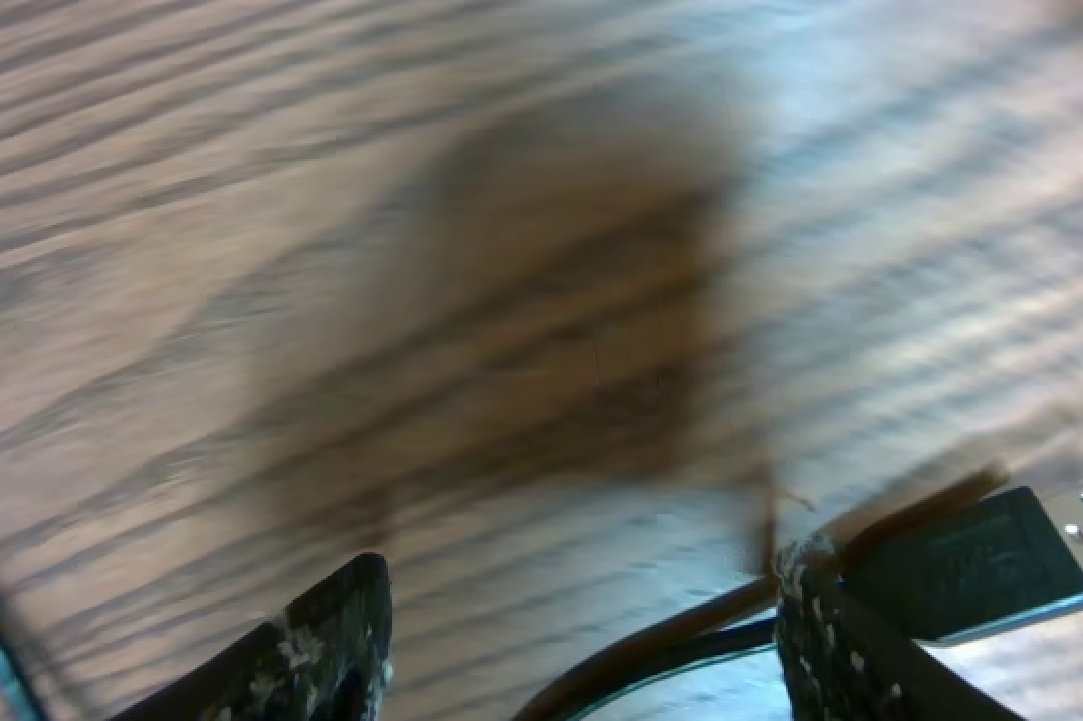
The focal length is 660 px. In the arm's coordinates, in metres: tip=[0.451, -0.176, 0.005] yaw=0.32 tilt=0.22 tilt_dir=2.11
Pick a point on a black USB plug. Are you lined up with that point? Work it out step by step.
Black USB plug: at (1001, 565)
Where the gripper would land: (592, 558)
Gap right in the image ≈ 0.060 m
Gap up in the image ≈ 0.004 m
Image right, in the arm's axes = (cos(yaw), sin(yaw)) = (cos(0.32), sin(0.32)) = (0.949, 0.315)
Image up, in the arm's axes = (-sin(yaw), cos(yaw)) = (-0.315, 0.949)
Move = gap right × image right + gap up × image up = 0.060 × (0.949, 0.315) + 0.004 × (-0.315, 0.949) = (0.056, 0.023) m
Goal = tip + move = (0.451, -0.176) + (0.056, 0.023) = (0.507, -0.153) m
Distance to move = √(0.056² + 0.023²) = 0.061 m
Lined up (within 0.02 m)? 0.061 ≥ 0.02, so no
